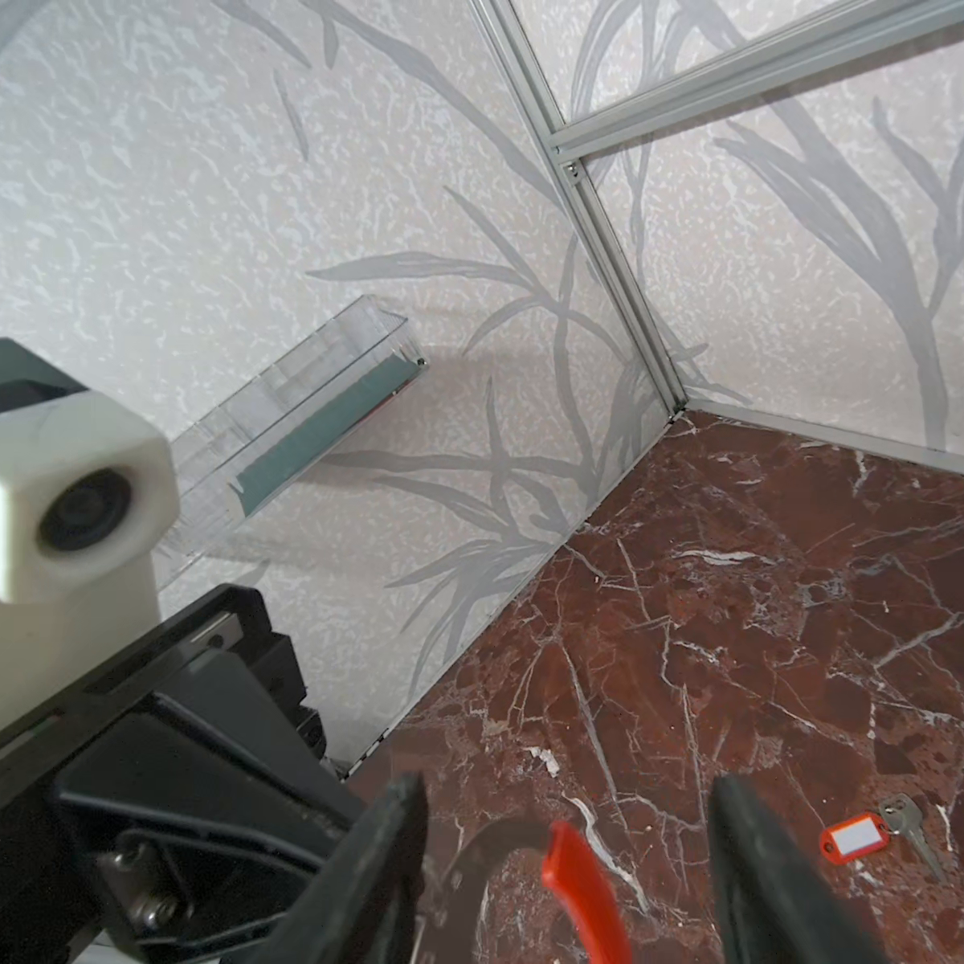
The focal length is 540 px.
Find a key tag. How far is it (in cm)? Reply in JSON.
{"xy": [860, 835], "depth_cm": 39.2}
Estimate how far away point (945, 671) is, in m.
0.433
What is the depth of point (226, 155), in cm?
53.5
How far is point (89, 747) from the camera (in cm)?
12.5
